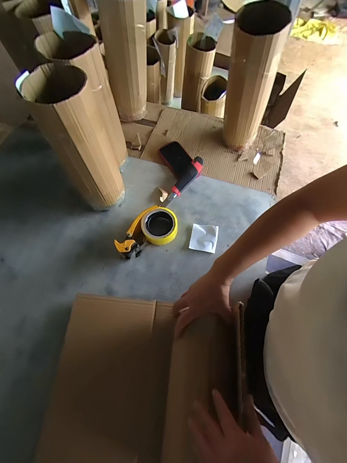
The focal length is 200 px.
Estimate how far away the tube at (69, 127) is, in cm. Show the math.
Edges: (41, 65), (121, 202)
Real size ≈ 37.9 cm
Size in the image = sqrt((121 - 41)^2 + (202 - 65)^2) = 159 px
Distance from the camera = focal length * real size / size in the image = 200 * 37.9 / 159 = 47.7 cm
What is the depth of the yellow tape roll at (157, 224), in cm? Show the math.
Edges: (159, 207), (159, 245)
Real size ≈ 10.6 cm
Size in the image = 245 - 207 = 38 px
Distance from the camera = focal length * real size / size in the image = 200 * 10.6 / 38 = 55.8 cm
